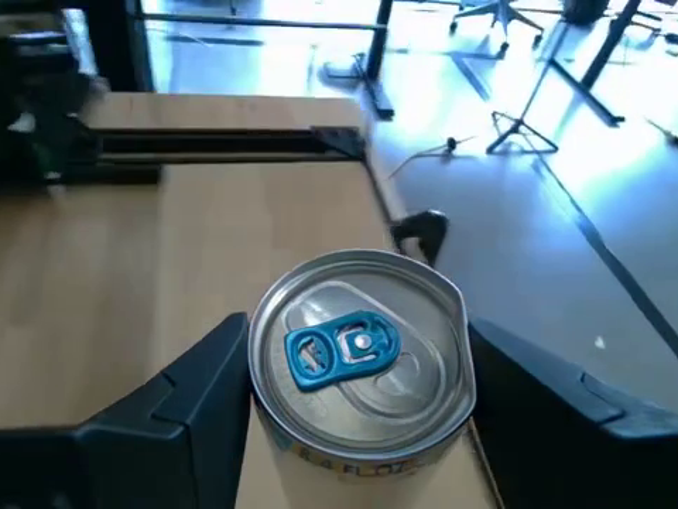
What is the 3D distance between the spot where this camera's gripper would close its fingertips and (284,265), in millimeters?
269

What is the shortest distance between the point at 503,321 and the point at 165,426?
1.614 m

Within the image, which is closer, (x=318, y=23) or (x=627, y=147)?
(x=627, y=147)

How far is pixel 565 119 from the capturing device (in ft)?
8.565

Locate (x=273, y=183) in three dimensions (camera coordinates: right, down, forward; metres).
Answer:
(-0.064, -0.069, 0.440)

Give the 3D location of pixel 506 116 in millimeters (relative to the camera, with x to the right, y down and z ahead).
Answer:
(893, -736, 2474)

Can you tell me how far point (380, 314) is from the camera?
10.2 centimetres

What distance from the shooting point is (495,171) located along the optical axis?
2146 mm

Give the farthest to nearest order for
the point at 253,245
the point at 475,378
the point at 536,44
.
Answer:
the point at 536,44, the point at 253,245, the point at 475,378

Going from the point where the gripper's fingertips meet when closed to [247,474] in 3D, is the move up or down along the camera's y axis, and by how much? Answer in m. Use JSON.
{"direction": "down", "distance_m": 0.108}

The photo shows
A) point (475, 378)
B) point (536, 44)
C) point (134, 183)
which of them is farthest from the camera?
point (536, 44)

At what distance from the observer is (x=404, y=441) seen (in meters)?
0.085

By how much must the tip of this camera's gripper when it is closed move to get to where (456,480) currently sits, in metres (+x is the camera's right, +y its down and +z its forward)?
(0.070, 0.128, 0.190)

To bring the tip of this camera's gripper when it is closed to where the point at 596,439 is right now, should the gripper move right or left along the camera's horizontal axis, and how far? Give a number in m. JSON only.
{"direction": "right", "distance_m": 0.027}

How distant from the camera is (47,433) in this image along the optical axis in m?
0.034

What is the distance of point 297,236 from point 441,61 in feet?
9.308

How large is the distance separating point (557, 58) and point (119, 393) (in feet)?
11.386

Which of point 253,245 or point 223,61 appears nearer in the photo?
point 253,245

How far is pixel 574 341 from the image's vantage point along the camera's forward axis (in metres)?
1.546

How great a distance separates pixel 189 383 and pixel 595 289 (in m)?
1.927

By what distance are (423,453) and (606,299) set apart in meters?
1.888

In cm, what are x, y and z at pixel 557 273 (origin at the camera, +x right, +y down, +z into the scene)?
(82.0, 7.2, 174.8)

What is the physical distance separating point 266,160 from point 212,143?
70 mm

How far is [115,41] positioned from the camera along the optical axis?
0.767 metres

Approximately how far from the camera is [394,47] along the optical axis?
2910 millimetres

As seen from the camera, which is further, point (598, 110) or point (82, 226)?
point (598, 110)

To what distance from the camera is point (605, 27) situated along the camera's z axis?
3332 millimetres
